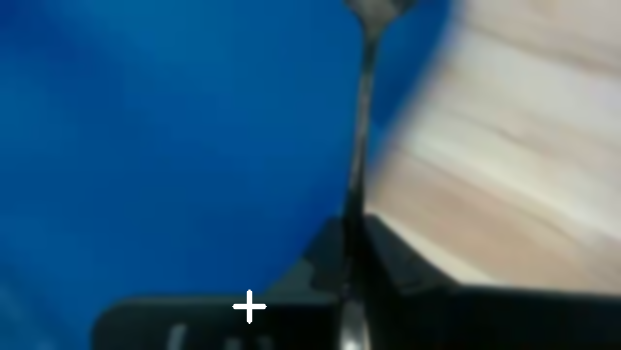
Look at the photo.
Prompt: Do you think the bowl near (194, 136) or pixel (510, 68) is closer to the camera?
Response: pixel (510, 68)

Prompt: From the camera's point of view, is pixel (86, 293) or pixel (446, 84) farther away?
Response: pixel (86, 293)

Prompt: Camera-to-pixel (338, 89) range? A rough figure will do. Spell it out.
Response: eighteen centimetres

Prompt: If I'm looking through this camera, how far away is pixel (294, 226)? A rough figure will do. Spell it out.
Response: eighteen centimetres

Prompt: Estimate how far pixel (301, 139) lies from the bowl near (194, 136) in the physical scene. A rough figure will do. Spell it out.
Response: seven centimetres

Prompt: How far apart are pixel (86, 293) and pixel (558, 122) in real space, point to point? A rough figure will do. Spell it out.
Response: twenty-nine centimetres

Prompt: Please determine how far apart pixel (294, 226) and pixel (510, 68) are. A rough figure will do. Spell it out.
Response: fourteen centimetres

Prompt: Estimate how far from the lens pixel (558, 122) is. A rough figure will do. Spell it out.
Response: fifteen centimetres

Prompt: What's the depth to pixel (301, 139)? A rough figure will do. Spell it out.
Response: eighteen centimetres

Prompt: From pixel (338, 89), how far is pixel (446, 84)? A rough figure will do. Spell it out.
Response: six centimetres

